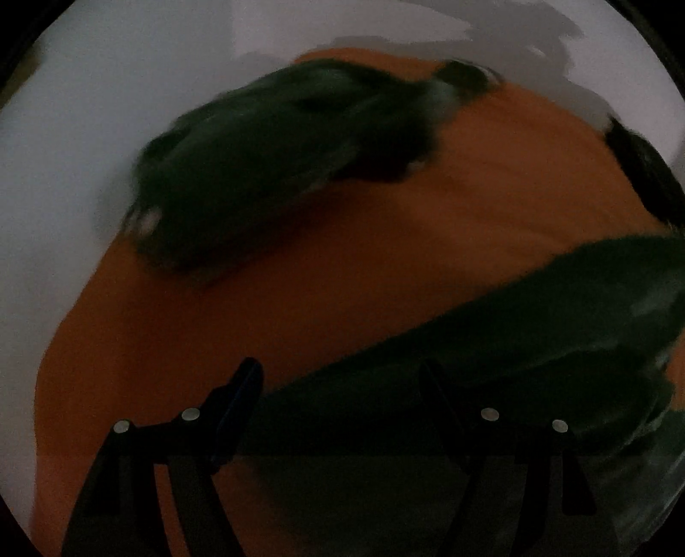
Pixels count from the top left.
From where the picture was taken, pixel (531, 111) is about 28.3 centimeters away.
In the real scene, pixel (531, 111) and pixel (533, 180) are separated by 23.1 centimeters, point to point.
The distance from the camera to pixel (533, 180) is 21.1 centimeters.
